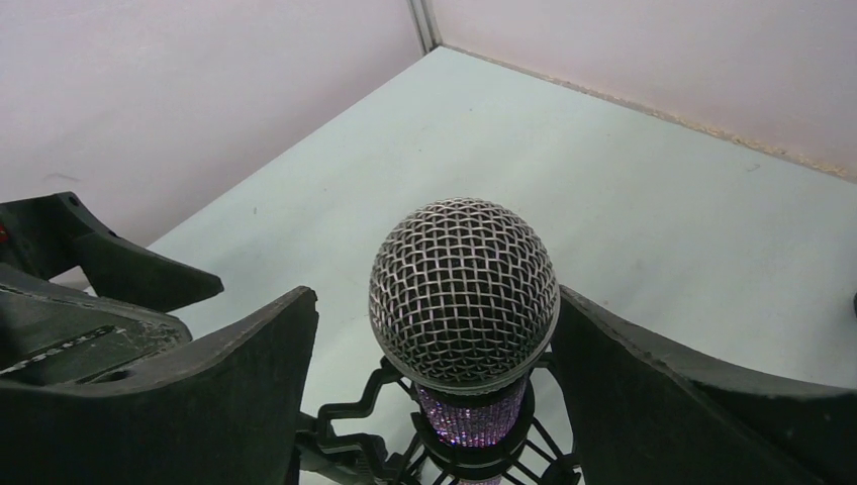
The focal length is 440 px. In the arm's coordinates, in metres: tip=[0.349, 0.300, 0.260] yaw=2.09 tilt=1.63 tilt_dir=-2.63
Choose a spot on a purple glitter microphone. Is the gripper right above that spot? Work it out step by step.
Purple glitter microphone: at (462, 283)
Where the gripper would land: (514, 480)
Error right in the image ≈ 0.018 m, ignoring height (the point only appears left of the landing spot because of the viewpoint)
Error up in the image ≈ -0.027 m, ignoring height (the point only appears above the landing spot because of the viewpoint)
Image right, in the arm's axes = (cos(yaw), sin(yaw)) = (cos(2.09), sin(2.09)) = (-0.496, 0.868)
Image up, in the arm's axes = (-sin(yaw), cos(yaw)) = (-0.868, -0.496)
Move = error right * image right + error up * image up = 0.018 * (-0.496, 0.868) + (-0.027) * (-0.868, -0.496) = (0.015, 0.029) m
Target = tip + move = (0.349, 0.300) + (0.015, 0.029) = (0.364, 0.329) m
Distance to move = sqrt(0.015^2 + 0.029^2) = 0.033 m
Lined up (within 0.02 m)? 0.033 >= 0.02, so no
